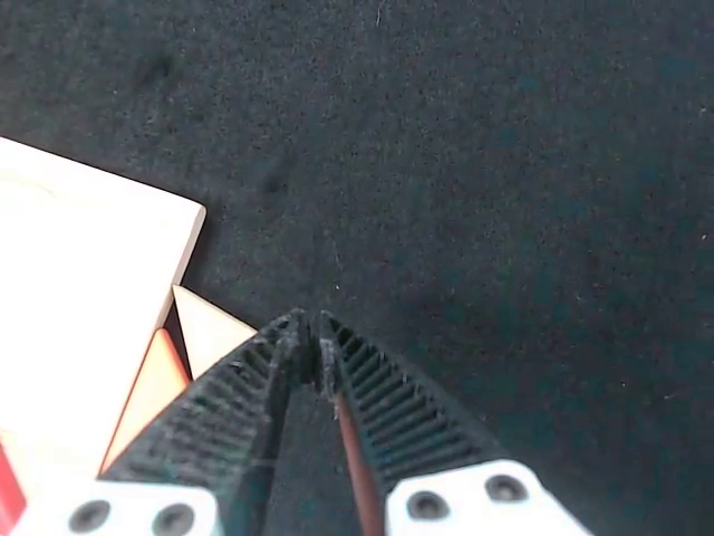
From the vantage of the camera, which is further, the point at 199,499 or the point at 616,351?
the point at 616,351

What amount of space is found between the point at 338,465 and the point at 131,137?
0.426ft

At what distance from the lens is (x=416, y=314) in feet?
0.57

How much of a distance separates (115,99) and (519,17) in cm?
14.9

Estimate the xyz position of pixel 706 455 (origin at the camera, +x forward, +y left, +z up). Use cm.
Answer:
(17.3, -12.2, -6.7)

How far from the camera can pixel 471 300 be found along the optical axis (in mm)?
175

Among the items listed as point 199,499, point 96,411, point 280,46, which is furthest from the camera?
point 280,46

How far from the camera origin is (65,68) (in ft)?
0.58

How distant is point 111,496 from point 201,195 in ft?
0.37

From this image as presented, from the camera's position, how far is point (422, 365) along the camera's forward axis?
0.17 m

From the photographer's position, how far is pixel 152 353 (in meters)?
0.16

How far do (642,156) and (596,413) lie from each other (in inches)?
3.68

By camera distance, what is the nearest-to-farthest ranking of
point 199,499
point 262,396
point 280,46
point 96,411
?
point 199,499, point 262,396, point 96,411, point 280,46

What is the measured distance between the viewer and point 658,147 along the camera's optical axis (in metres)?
0.19

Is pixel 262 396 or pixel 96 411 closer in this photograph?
pixel 262 396

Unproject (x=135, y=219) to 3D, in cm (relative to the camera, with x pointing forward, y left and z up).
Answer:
(16.9, 7.1, 1.4)

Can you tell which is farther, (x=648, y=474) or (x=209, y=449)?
(x=648, y=474)

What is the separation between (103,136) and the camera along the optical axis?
173 mm

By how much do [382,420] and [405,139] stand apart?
113mm

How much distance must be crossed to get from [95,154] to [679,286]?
208 mm

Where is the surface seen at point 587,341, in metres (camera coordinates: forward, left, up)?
(0.175, -0.082, -0.028)

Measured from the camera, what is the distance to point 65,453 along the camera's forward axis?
0.521ft

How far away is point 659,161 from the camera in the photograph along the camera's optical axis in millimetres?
186
